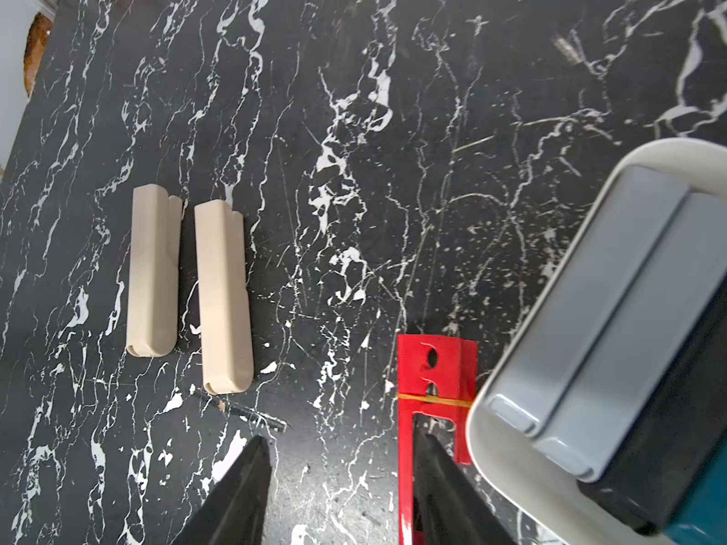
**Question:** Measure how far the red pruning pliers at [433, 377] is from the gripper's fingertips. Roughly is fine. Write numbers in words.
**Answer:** Eleven centimetres.

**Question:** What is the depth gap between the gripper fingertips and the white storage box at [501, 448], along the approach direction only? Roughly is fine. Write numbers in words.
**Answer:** Five centimetres.

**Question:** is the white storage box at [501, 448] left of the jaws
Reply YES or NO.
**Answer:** NO.

